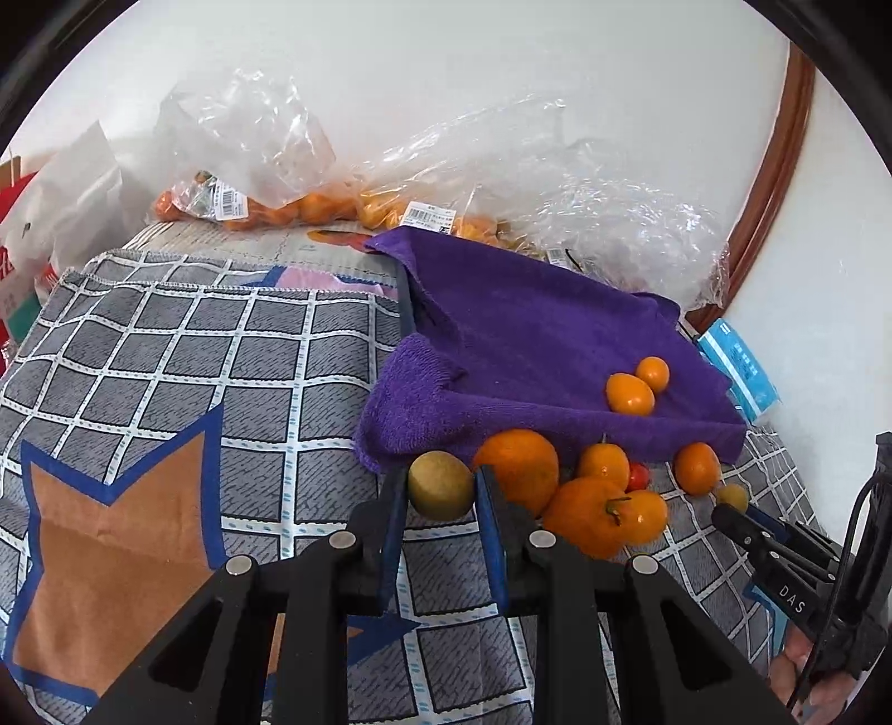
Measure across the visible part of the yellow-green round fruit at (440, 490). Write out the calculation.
Actual size ≈ 2.4 cm
Opposite edges: (440, 451), (440, 521)
Size in pixels = 521 − 451 = 70 px
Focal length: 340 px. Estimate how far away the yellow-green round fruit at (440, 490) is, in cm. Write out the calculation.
Distance = focal length × actual size ÷ size in pixels = 340 × 2.4 ÷ 70 = 11.7 cm
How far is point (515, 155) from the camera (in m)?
0.334
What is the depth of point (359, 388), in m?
0.168
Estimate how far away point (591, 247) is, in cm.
34.9
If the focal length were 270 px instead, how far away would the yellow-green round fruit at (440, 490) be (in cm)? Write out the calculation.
Distance = focal length × actual size ÷ size in pixels = 270 × 2.4 ÷ 70 = 9.3 cm
